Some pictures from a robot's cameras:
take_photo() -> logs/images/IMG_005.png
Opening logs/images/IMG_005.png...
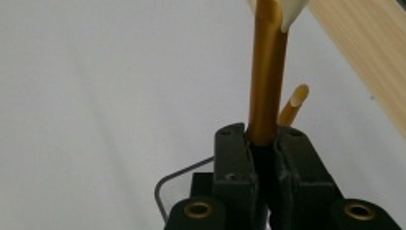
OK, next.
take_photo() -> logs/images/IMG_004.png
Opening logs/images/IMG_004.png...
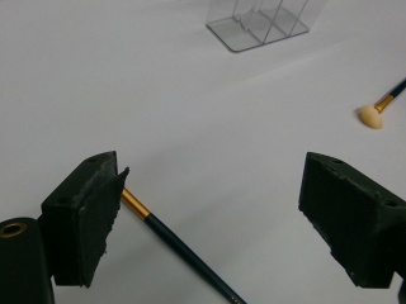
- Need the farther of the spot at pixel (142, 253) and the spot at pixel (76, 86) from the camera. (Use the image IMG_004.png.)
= spot at pixel (76, 86)
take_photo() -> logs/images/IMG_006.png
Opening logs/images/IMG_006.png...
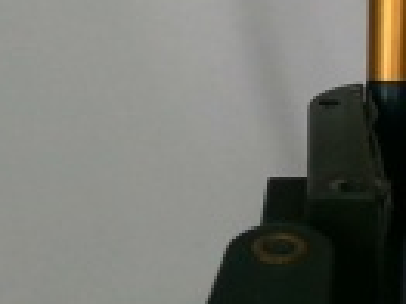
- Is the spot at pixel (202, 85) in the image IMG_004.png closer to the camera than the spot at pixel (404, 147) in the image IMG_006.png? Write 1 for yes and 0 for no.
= 0
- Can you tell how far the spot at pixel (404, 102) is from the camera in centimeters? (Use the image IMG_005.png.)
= 31.3
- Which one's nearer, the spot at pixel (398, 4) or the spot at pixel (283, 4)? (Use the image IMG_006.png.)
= spot at pixel (398, 4)
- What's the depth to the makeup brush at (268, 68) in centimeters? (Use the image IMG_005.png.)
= 8.9
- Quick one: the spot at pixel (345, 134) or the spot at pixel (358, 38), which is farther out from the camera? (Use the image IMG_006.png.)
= spot at pixel (358, 38)
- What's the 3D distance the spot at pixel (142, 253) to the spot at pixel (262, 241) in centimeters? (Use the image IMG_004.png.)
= 8.3
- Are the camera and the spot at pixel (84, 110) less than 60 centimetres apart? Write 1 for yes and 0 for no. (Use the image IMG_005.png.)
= 1
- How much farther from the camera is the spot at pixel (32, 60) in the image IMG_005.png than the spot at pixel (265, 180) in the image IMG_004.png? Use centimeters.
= 7.9
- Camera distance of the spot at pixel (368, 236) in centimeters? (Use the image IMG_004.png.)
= 7.3
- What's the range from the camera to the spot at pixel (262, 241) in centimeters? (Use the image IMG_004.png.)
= 19.7
